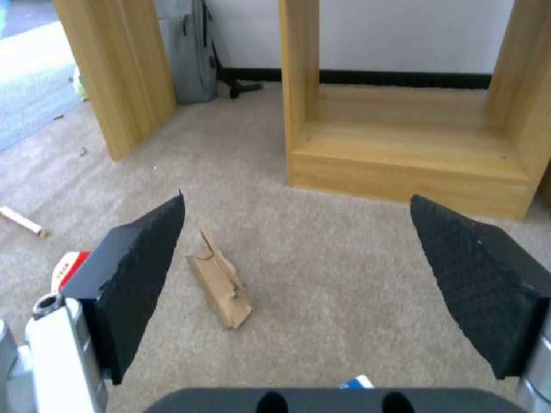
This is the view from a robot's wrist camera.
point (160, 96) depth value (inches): 46
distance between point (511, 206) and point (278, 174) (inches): 23
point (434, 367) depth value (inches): 18
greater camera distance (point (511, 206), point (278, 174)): point (278, 174)
